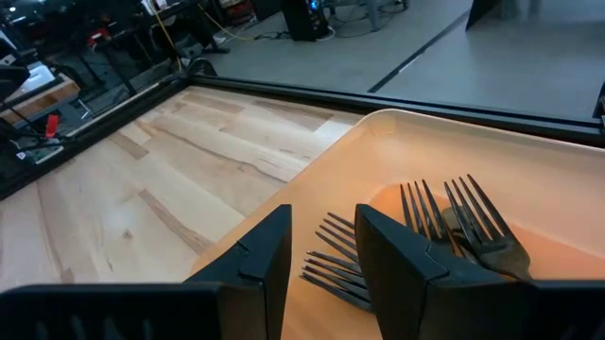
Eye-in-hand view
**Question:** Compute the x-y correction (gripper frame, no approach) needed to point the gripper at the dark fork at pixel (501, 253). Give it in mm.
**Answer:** Go 109 mm right and 56 mm down.

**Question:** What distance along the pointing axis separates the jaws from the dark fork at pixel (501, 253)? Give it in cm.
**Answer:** It's 5.7 cm.

